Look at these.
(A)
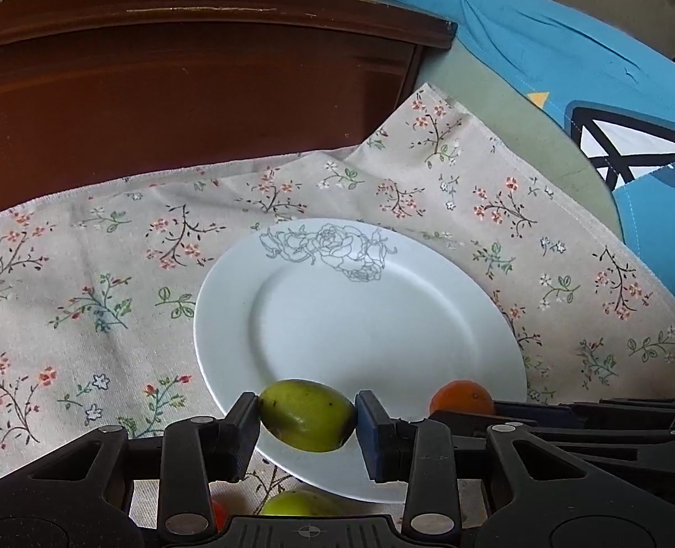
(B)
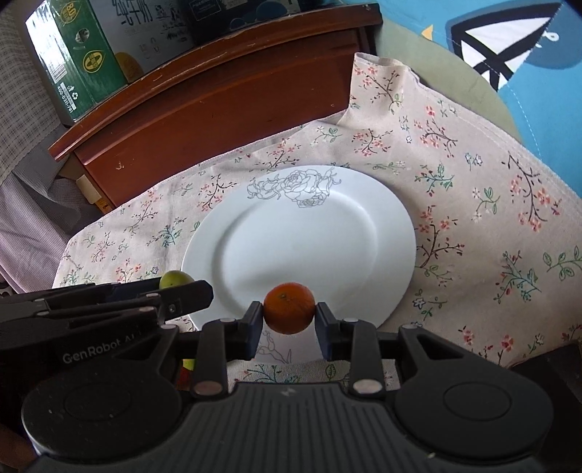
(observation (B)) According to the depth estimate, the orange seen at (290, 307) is 134 millimetres from the camera.
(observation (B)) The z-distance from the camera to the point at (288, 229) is 248 millimetres.
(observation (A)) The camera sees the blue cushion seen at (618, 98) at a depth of 235 millimetres.
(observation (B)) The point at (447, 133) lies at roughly 194 millimetres from the camera.
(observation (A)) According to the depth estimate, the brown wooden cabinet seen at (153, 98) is 257 millimetres from the camera.
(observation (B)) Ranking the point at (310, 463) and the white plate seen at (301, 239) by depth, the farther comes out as the white plate seen at (301, 239).
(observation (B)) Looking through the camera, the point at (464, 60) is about 133 millimetres away.
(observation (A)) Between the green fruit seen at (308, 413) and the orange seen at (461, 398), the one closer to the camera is the green fruit.
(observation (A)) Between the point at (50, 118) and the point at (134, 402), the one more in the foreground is the point at (134, 402).
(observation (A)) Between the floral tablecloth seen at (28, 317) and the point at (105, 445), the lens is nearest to the point at (105, 445).
